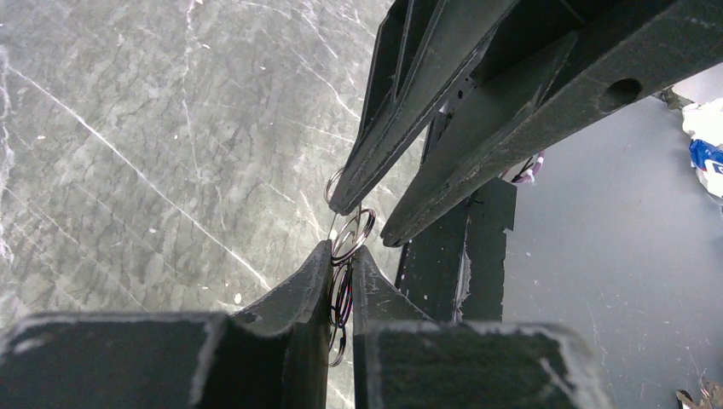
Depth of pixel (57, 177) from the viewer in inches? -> Approximately 12.3 inches.
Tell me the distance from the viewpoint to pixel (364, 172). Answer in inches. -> Approximately 4.6 inches.
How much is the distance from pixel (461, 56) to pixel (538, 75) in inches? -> Approximately 1.1 inches.
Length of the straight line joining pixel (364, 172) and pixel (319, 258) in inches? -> Approximately 1.3 inches.
